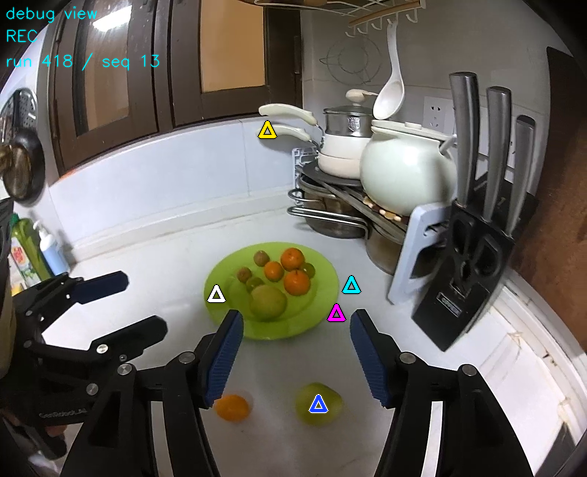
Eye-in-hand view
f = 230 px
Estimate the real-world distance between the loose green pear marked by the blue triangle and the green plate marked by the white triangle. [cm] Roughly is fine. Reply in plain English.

About 24cm apart.

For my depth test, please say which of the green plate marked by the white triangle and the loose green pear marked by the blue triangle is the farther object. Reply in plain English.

The green plate is more distant.

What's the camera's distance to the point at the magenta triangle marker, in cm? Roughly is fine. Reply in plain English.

About 33cm.

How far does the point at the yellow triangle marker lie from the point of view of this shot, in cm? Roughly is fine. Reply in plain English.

It's roughly 46cm from the lens.

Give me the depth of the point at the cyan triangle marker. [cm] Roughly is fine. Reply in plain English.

I'd estimate 38cm.

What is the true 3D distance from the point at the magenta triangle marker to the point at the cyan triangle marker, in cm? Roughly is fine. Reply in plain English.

About 7cm.

